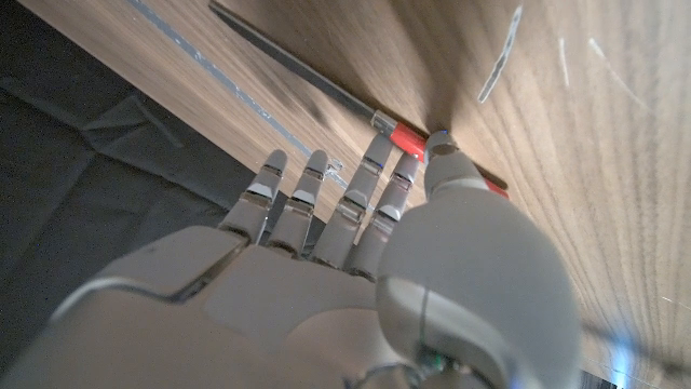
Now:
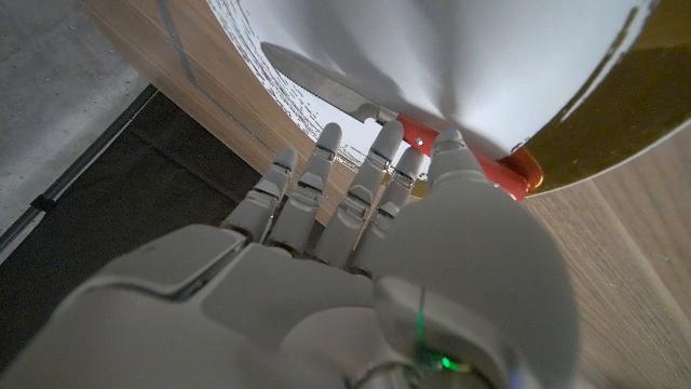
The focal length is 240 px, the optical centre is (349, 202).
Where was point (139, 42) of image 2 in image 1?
out of view
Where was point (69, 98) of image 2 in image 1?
out of view
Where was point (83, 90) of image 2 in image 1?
out of view
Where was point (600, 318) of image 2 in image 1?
out of view
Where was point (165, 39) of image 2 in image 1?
out of view
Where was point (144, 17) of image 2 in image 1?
out of view
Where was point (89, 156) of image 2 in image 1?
out of view
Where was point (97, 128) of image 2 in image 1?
out of view
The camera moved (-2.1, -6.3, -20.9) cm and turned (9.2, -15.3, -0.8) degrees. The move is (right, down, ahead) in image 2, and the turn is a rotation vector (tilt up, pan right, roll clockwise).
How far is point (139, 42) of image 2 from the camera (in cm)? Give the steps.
Same point in image 1: out of view, so can't triangulate
Depth by eye: about 37.1 cm
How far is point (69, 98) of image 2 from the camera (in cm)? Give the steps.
Same point in image 1: out of view, so can't triangulate
Depth by eye: about 48.7 cm
